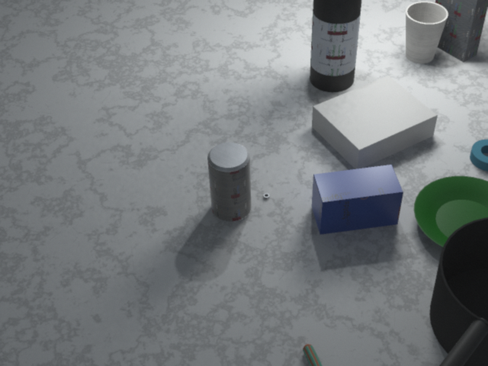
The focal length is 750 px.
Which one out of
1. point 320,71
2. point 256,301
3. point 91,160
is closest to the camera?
point 256,301

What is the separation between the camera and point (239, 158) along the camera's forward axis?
3.811ft

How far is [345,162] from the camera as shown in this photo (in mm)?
1327

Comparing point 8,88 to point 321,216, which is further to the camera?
point 8,88

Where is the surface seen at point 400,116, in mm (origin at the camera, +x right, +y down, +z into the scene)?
(277, -118, 1335)

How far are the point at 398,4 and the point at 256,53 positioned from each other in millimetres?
366

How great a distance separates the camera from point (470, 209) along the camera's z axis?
1.234m

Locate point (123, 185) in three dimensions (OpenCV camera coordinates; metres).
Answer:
(-0.208, 0.005, 1.299)

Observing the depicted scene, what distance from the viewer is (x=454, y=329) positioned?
1006 millimetres

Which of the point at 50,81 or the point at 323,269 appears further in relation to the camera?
the point at 50,81

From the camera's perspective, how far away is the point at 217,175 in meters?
1.160

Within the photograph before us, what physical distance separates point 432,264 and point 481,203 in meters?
0.158

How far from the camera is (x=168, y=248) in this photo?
119.5cm

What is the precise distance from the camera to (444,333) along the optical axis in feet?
3.391

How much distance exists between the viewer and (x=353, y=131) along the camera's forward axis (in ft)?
4.296

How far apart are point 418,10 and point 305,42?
23.9cm

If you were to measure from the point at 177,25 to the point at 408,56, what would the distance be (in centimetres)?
50.0
